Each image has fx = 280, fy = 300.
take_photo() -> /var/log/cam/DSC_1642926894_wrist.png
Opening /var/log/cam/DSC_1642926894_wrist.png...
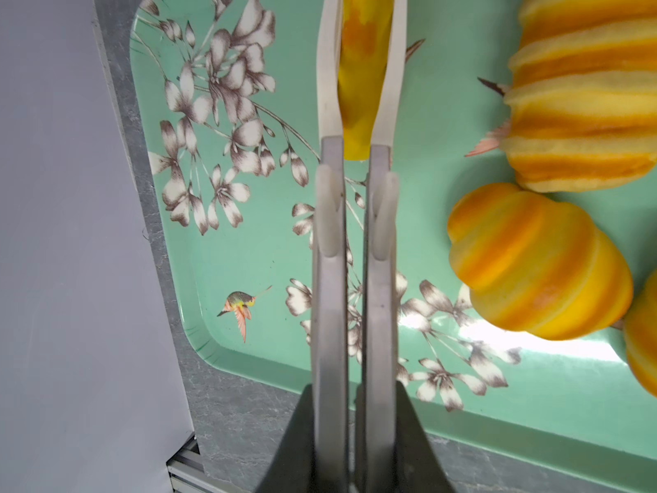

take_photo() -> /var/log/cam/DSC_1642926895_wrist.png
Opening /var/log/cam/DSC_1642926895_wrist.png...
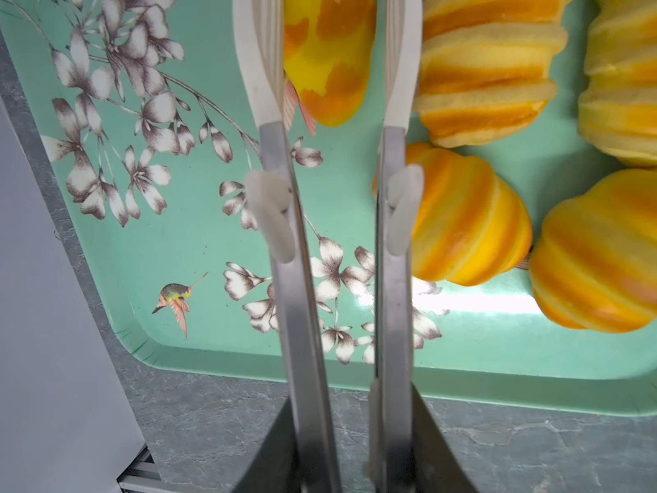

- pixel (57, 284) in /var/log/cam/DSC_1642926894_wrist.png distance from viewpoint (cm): 31.7
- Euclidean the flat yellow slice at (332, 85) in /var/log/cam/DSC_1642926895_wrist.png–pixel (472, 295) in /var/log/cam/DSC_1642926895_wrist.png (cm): 15.1
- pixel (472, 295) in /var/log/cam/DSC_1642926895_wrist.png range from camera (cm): 18.3
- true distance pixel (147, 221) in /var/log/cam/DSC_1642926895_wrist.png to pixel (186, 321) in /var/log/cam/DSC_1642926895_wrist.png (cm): 9.0
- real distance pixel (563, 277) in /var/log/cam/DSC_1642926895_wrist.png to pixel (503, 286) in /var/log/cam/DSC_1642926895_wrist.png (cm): 4.3
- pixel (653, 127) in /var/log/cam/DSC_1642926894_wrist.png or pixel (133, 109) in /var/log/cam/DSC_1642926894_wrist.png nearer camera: pixel (653, 127) in /var/log/cam/DSC_1642926894_wrist.png
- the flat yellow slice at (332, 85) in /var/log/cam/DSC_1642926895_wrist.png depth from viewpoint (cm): 13.8
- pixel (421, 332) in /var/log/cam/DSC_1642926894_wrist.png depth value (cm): 19.8
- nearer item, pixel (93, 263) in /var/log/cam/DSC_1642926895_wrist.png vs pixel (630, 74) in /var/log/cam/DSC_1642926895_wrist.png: pixel (630, 74) in /var/log/cam/DSC_1642926895_wrist.png
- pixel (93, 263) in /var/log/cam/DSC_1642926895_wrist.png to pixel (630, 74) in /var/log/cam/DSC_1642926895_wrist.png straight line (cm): 37.5
